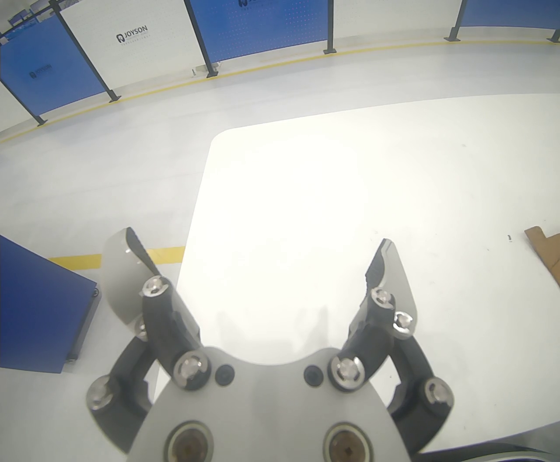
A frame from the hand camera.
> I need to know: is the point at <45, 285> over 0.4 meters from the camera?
Yes
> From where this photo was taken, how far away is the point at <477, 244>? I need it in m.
Approximately 0.268 meters
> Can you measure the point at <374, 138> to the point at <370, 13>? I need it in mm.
Approximately 2984 millimeters
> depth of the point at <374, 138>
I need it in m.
Approximately 0.425 meters
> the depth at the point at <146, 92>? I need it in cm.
Approximately 274.8 centimeters
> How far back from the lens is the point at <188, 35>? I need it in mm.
Approximately 2337 millimeters
